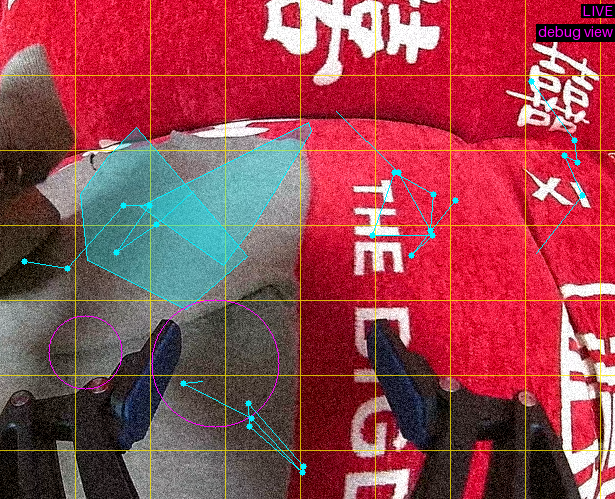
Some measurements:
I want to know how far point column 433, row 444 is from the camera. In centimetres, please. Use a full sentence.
The distance between the camera and point column 433, row 444 comes out to 5.9 centimetres.
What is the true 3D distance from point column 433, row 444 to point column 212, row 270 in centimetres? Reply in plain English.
Straight-line distance, point column 433, row 444 to point column 212, row 270: 16.2 centimetres.
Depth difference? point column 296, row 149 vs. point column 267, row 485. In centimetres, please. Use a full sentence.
Relative to point column 267, row 485, point column 296, row 149 is further back by 15.2 centimetres.
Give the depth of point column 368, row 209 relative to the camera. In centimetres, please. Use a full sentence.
Point column 368, row 209 has a depth from the camera of 23.0 centimetres.
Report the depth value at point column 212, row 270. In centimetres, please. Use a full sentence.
From where the picture was taken, point column 212, row 270 is about 18.6 centimetres away.
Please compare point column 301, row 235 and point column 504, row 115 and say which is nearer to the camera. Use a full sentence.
Of point column 504, row 115 and point column 301, row 235, the one nearer the lens is point column 301, row 235.
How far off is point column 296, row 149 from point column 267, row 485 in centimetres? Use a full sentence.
A string stretched from point column 267, row 485 to point column 296, row 149 would measure 25.4 centimetres.
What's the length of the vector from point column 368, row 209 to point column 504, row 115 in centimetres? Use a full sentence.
distance from point column 368, row 209 to point column 504, row 115 is roughly 29.0 centimetres
